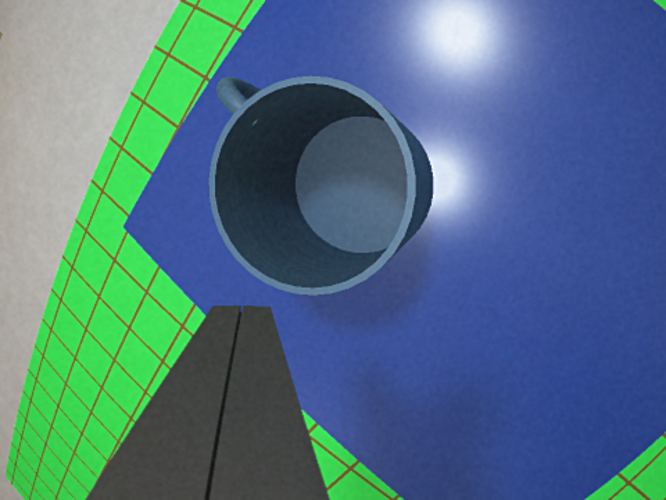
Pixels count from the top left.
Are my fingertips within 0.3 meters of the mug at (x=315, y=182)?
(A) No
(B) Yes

B

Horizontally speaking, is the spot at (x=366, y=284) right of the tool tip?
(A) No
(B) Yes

B

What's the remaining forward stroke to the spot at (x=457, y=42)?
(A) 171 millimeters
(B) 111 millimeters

A

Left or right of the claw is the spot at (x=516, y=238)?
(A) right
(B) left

A

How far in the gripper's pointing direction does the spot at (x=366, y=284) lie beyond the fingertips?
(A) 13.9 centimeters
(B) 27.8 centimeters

A

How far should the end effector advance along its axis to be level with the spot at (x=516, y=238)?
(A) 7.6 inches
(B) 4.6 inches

B

